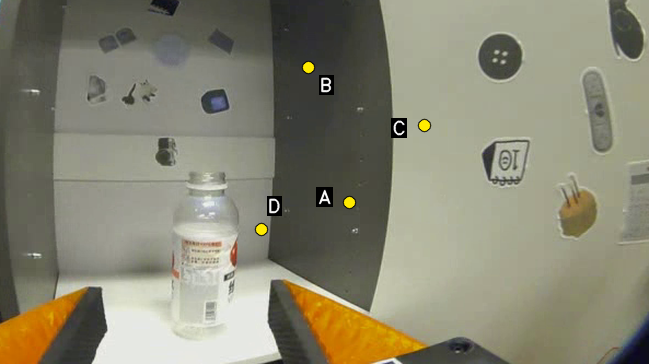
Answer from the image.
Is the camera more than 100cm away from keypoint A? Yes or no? no
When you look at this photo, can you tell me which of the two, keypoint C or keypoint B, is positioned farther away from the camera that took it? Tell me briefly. It would be keypoint B.
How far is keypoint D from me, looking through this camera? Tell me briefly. Around 59.4cm.
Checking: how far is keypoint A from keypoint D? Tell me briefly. It's about 22.3cm.
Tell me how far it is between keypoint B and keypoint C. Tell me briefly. It's about 23.7cm.
